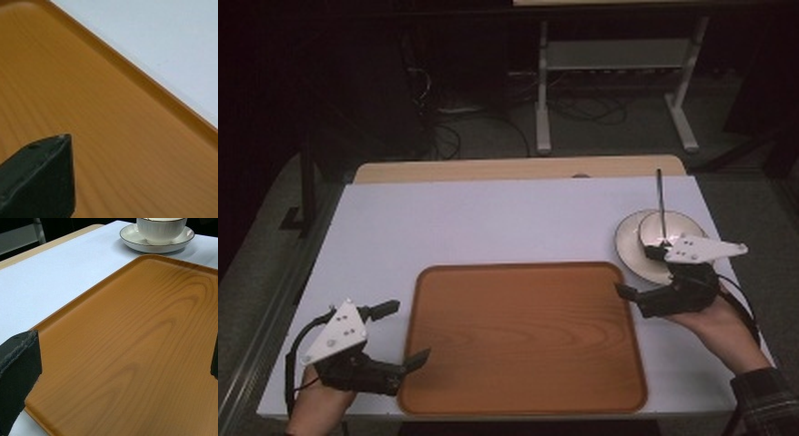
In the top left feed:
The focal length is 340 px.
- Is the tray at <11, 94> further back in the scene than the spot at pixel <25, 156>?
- Yes.
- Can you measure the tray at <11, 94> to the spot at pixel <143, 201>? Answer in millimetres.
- That's roughly 152 millimetres.
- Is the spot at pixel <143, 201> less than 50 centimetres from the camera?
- Yes.
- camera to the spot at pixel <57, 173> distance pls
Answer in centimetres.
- About 8.4 centimetres.
